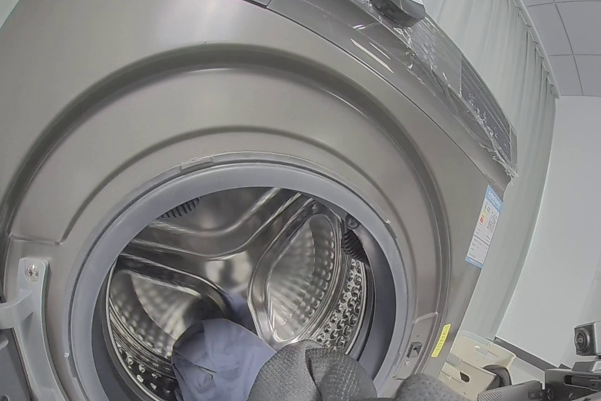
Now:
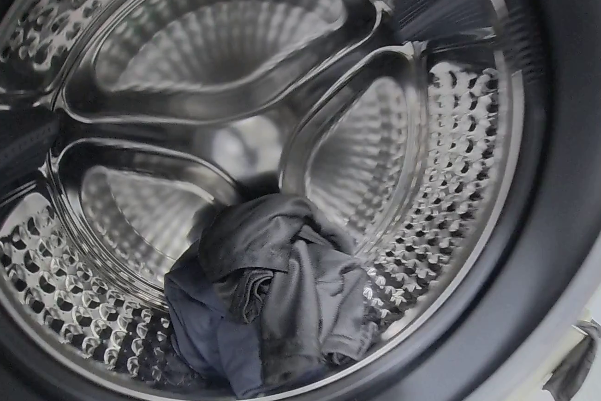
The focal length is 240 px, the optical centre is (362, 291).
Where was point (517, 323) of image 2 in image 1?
[371, 371]
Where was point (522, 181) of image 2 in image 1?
[371, 298]
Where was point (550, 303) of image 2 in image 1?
[382, 359]
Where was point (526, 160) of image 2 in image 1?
[371, 288]
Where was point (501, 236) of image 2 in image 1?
[365, 326]
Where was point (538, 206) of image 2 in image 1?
[376, 312]
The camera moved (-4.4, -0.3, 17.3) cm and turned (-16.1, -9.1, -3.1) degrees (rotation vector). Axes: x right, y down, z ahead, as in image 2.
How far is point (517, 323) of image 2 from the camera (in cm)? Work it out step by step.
Same point in image 1: (371, 371)
Lens distortion: too large to triangulate
Depth by eye ~ 13.8 cm
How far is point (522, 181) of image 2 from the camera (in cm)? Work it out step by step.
Same point in image 1: (371, 298)
Lens distortion: too large to triangulate
Depth by eye ~ 13.5 cm
